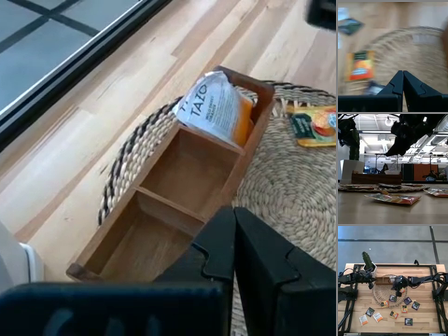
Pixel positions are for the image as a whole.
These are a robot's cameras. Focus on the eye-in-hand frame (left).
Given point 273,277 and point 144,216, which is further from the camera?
point 144,216

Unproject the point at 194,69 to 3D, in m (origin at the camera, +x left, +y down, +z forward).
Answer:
(-0.038, -0.136, 0.417)

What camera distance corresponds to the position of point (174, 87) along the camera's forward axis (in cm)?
39.9

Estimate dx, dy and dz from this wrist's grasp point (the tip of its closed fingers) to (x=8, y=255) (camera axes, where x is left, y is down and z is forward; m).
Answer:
(0.120, 0.032, 0.086)

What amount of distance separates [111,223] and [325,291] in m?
0.209

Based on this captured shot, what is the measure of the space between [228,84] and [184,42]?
19.1 cm

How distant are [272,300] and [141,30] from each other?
47.5 centimetres

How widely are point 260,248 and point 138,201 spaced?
7.91 inches

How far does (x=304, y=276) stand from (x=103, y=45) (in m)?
0.429

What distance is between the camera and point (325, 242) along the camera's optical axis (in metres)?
0.269

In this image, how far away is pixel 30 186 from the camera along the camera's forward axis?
12.72 inches

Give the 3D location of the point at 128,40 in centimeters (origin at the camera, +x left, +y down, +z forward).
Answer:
(5.6, -18.6, 45.4)

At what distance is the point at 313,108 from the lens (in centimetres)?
36.4

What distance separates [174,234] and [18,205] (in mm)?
155

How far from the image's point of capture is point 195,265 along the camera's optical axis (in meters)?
0.064

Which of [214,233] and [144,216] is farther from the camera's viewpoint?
[144,216]

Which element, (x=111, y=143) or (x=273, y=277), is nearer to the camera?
(x=273, y=277)

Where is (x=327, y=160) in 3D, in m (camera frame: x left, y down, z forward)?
(-0.181, -0.009, 0.322)

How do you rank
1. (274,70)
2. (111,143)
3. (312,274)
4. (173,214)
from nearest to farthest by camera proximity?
(312,274) < (173,214) < (111,143) < (274,70)

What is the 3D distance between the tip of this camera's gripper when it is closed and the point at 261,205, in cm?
20.0

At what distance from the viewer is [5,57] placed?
1761 mm

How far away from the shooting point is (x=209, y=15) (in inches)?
19.35

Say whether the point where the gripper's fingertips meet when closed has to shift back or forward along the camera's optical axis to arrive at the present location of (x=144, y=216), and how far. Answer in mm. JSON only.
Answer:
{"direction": "forward", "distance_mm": 175}

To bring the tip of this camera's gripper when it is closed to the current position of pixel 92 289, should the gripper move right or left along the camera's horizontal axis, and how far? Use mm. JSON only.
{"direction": "left", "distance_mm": 34}

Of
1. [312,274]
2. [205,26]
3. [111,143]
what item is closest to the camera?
[312,274]

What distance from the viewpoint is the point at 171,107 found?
1.210 ft

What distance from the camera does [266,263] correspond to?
6.4 centimetres
